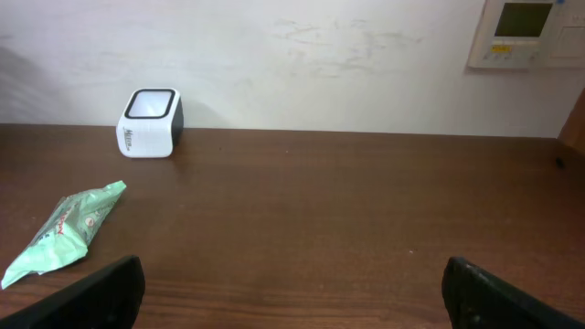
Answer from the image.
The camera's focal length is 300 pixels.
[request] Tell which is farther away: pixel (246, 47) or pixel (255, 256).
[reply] pixel (246, 47)
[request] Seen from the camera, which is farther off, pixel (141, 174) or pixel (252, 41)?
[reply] pixel (252, 41)
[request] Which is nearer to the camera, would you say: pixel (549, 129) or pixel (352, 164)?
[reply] pixel (352, 164)
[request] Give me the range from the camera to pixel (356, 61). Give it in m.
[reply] about 0.562 m
